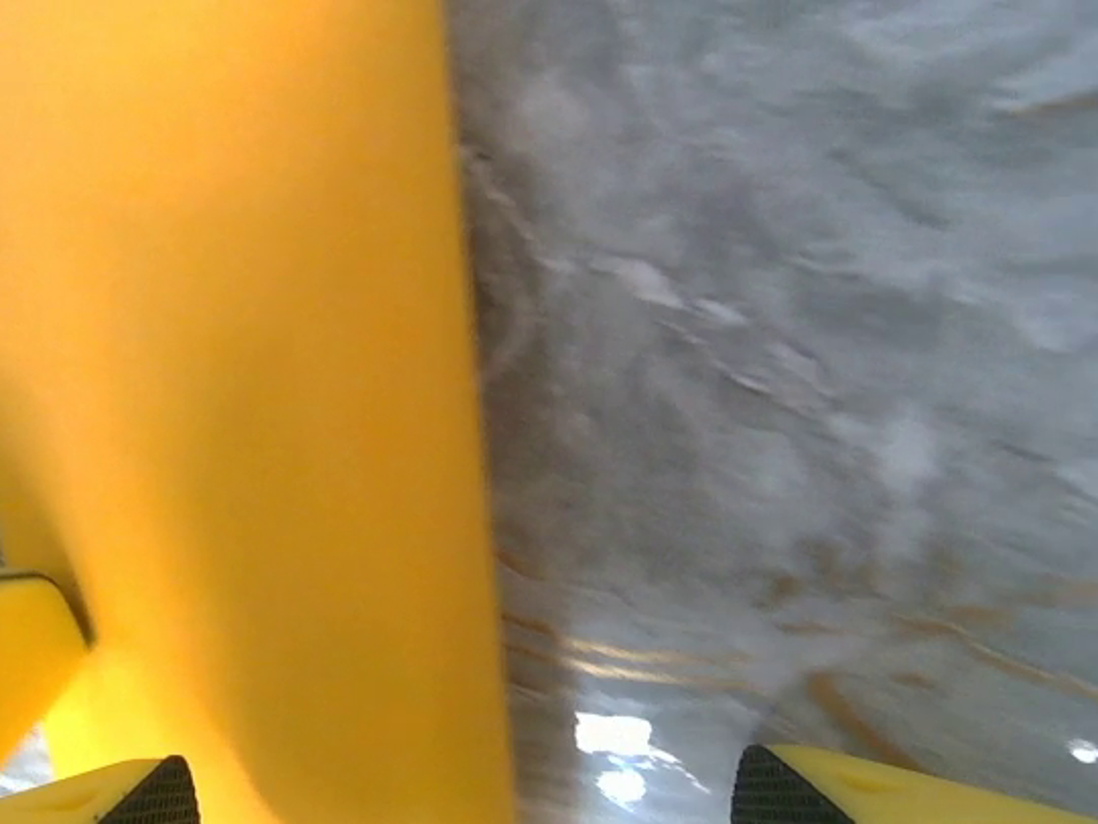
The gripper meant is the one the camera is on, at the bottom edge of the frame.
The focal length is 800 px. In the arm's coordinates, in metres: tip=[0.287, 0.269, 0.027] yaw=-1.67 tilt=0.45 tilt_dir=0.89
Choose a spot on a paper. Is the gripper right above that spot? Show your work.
Paper: pixel (212, 406)
Going straight down, the gripper lands at: (499, 739)
Gap right in the image ≈ -0.038 m
Gap up in the image ≈ 0.043 m
Image right, in the arm's axes = (cos(yaw), sin(yaw)) = (cos(-1.67), sin(-1.67)) = (-0.099, -0.995)
Image up, in the arm's axes = (-sin(yaw), cos(yaw)) = (0.995, -0.099)
Move = gap right * image right + gap up * image up = -0.038 * (-0.099, -0.995) + 0.043 * (0.995, -0.099) = (0.047, 0.034) m
New position = tip + move = (0.287, 0.269) + (0.047, 0.034) = (0.334, 0.303) m
Length of the move = sqrt(0.047^2 + 0.034^2) = 0.058 m
Lined up (within 0.02 m)? 0.058 >= 0.02, so no
